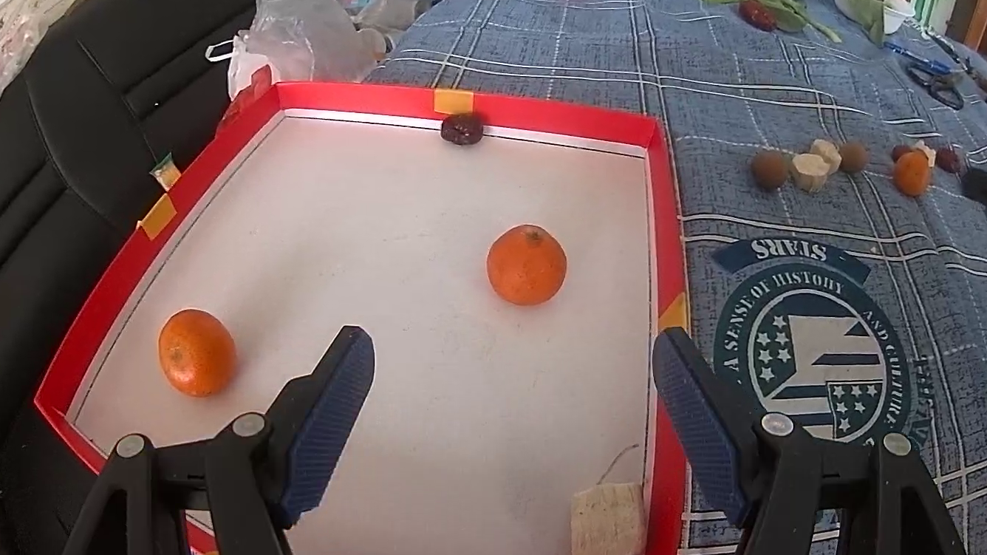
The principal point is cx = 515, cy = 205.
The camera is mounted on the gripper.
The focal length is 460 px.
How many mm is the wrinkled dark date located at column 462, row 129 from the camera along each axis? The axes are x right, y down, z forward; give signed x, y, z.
[-30, -49, 268]
